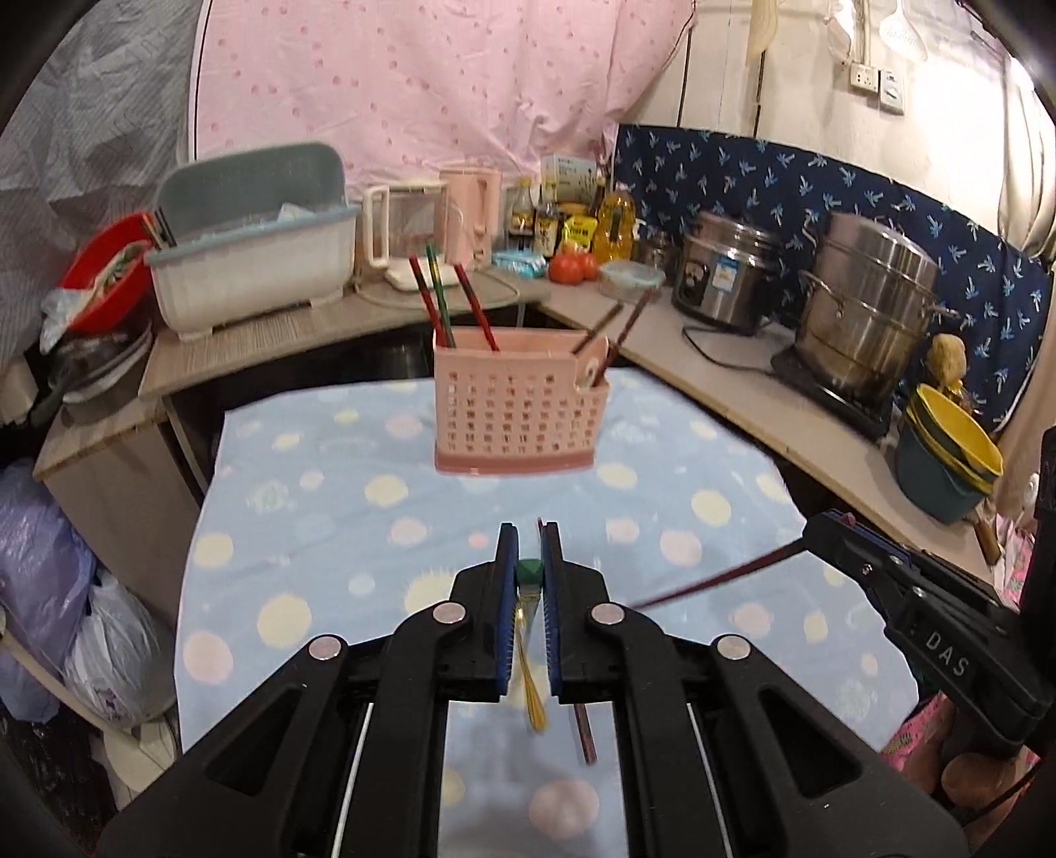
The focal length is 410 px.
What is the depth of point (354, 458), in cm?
44.4
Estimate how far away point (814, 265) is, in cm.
59.7
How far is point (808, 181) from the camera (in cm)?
72.8
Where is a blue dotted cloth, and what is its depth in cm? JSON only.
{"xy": [331, 523], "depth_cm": 36.3}
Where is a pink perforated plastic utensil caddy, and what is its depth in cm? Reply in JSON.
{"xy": [511, 409], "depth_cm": 41.2}
